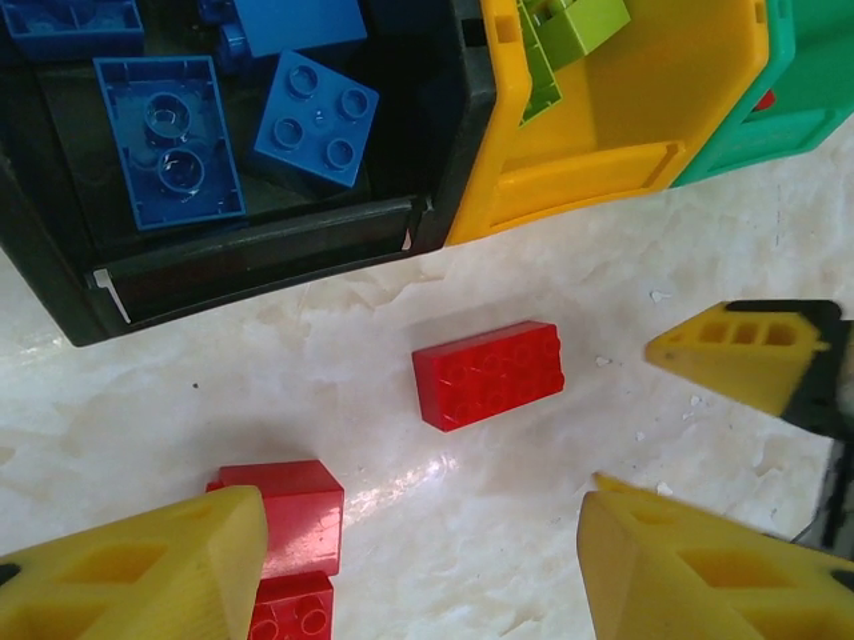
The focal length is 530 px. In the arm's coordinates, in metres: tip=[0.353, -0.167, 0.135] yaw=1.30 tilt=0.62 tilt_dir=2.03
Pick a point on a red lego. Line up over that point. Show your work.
Red lego: pixel (482, 376)
Spot straight below the gripper: (273, 397)
Error right in the image ≈ 0.081 m
Error up in the image ≈ 0.006 m
Image right, in the arm's axes = (cos(yaw), sin(yaw)) = (cos(1.30), sin(1.30)) = (0.267, 0.964)
Image up, in the arm's axes = (-sin(yaw), cos(yaw)) = (-0.964, 0.267)
Move = error right * image right + error up * image up = 0.081 * (0.267, 0.964) + 0.006 * (-0.964, 0.267) = (0.016, 0.080) m
New position = tip + move = (0.353, -0.167) + (0.016, 0.080) = (0.369, -0.087) m
Length of the move = sqrt(0.016^2 + 0.080^2) = 0.082 m
Lined up already (within 0.02 m)? 0.082 >= 0.02, so no
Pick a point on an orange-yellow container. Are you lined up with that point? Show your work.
Orange-yellow container: pixel (645, 100)
Spot straight below the gripper: (273, 397)
Error right in the image ≈ 0.151 m
Error up in the image ≈ 0.125 m
Image right, in the arm's axes = (cos(yaw), sin(yaw)) = (cos(1.30), sin(1.30)) = (0.267, 0.964)
Image up, in the arm's axes = (-sin(yaw), cos(yaw)) = (-0.964, 0.267)
Move = error right * image right + error up * image up = 0.151 * (0.267, 0.964) + 0.125 * (-0.964, 0.267) = (-0.080, 0.179) m
New position = tip + move = (0.353, -0.167) + (-0.080, 0.179) = (0.273, 0.012) m
Length of the move = sqrt((-0.080)^2 + 0.179^2) = 0.196 m
Lined up (within 0.02 m)? 0.196 >= 0.02, so no
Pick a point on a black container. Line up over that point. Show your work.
Black container: pixel (108, 280)
Spot straight below the gripper: (273, 397)
Error right in the image ≈ -0.051 m
Error up in the image ≈ 0.043 m
Image right, in the arm's axes = (cos(yaw), sin(yaw)) = (cos(1.30), sin(1.30)) = (0.267, 0.964)
Image up, in the arm's axes = (-sin(yaw), cos(yaw)) = (-0.964, 0.267)
Move = error right * image right + error up * image up = -0.051 * (0.267, 0.964) + 0.043 * (-0.964, 0.267) = (-0.055, -0.038) m
New position = tip + move = (0.353, -0.167) + (-0.055, -0.038) = (0.298, -0.205) m
Length of the move = sqrt((-0.055)^2 + (-0.038)^2) = 0.067 m
Lined up already (within 0.02 m)? 0.067 >= 0.02, so no
